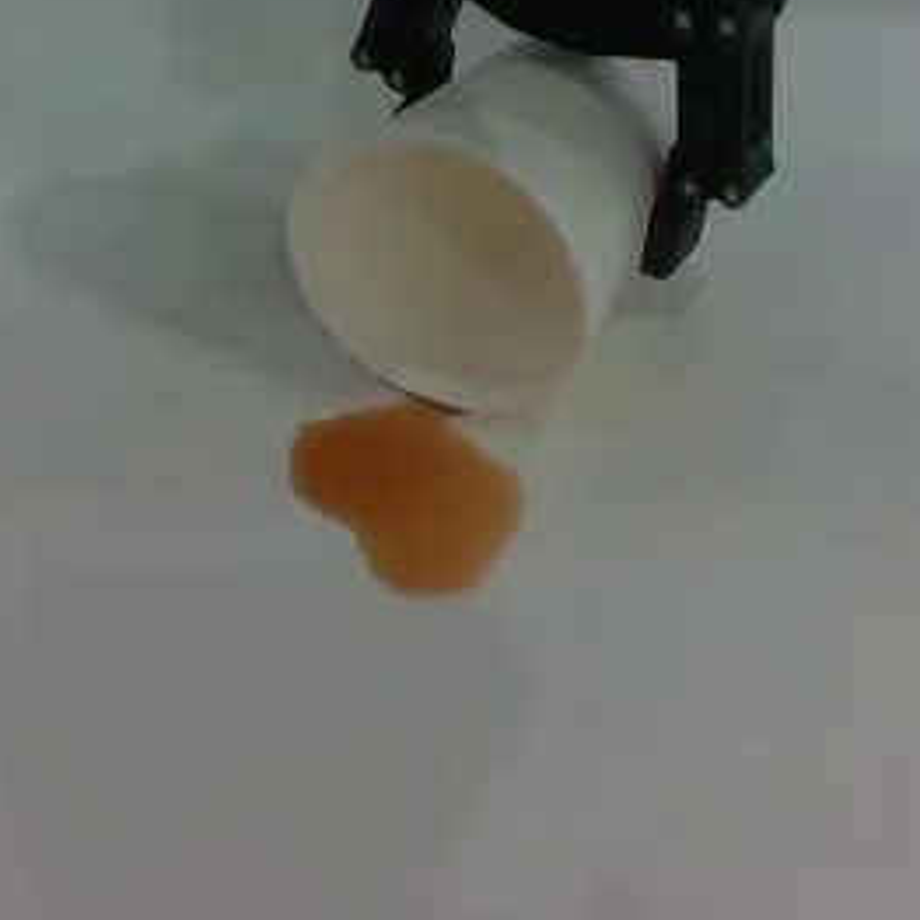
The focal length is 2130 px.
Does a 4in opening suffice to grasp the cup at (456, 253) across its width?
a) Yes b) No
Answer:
a
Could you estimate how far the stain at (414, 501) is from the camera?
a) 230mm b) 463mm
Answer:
b
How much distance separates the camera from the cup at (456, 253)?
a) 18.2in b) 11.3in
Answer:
a
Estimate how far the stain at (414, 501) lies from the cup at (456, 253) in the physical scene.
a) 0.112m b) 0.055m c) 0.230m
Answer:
b
